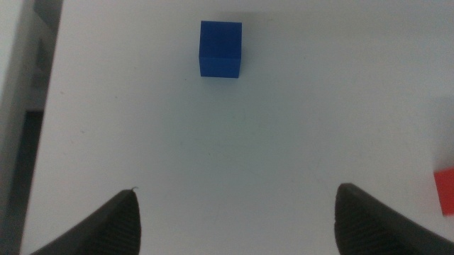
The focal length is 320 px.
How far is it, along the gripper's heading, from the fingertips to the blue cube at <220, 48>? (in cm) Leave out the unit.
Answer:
28.1
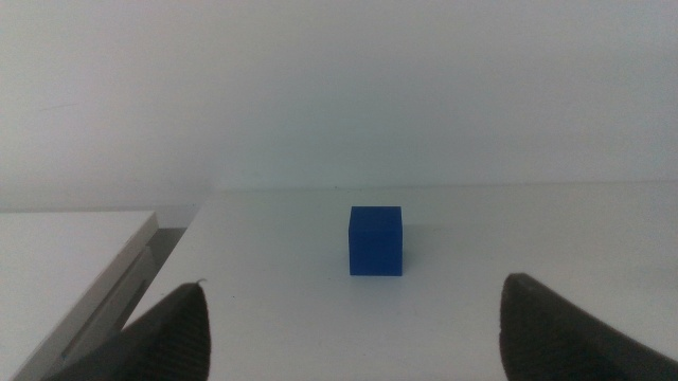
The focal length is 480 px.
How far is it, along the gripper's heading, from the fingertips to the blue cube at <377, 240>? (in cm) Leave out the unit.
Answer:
29.1
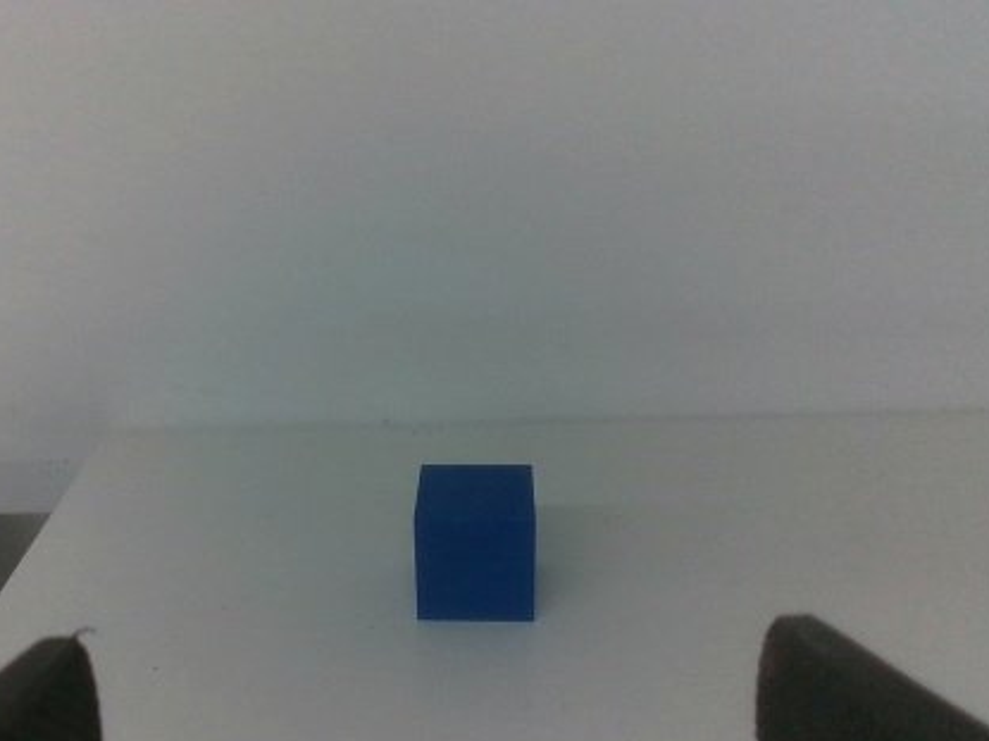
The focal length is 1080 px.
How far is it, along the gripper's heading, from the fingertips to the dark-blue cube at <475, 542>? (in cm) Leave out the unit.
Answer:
29.1
